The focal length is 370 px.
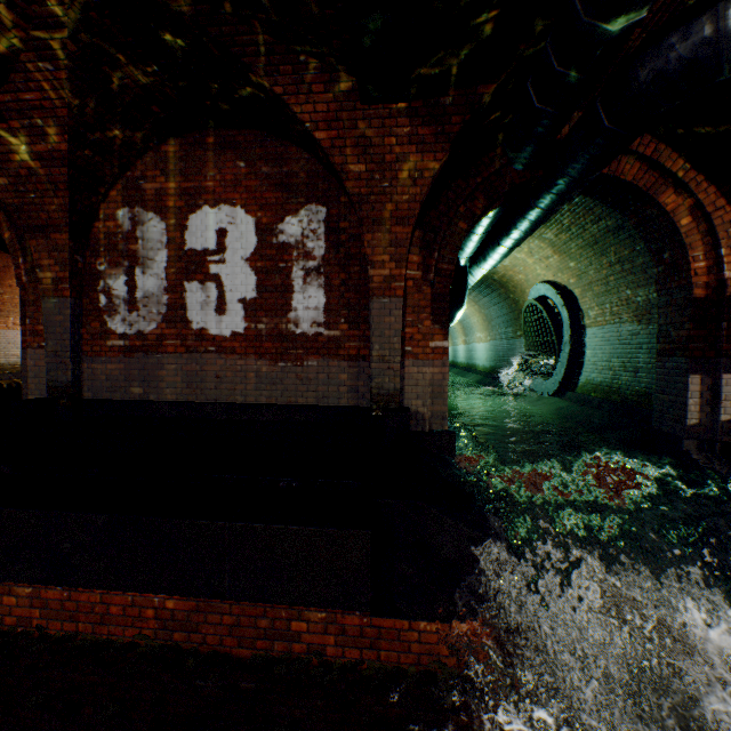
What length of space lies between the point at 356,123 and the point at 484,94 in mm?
1444

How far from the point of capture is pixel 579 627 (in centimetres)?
289

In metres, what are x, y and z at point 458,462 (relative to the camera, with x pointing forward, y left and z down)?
(5.07, -1.29, 1.34)

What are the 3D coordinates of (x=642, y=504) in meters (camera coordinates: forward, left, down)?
(4.18, -3.17, 1.59)

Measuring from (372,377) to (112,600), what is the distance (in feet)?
11.9

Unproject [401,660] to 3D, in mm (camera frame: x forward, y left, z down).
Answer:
(3137, -309, 2534)

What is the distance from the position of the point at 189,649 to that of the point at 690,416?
6.52 m

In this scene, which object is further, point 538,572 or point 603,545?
point 603,545

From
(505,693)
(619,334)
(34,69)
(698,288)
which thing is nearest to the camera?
(505,693)

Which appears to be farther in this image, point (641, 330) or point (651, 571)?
point (641, 330)

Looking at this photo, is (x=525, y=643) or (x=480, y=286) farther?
(x=480, y=286)

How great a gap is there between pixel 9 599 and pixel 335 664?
3.18 metres

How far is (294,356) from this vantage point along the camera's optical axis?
5.44 m

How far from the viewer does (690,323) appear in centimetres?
494

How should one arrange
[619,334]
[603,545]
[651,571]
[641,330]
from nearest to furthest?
[651,571], [603,545], [641,330], [619,334]

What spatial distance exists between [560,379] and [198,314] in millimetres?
8988

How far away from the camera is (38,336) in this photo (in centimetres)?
573

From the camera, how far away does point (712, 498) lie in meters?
4.00

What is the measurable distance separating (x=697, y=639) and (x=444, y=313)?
409 centimetres

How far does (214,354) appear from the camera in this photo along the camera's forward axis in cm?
556

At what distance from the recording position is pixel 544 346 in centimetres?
1091

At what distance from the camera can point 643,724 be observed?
3145 mm

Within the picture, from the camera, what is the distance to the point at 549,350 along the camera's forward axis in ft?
34.8
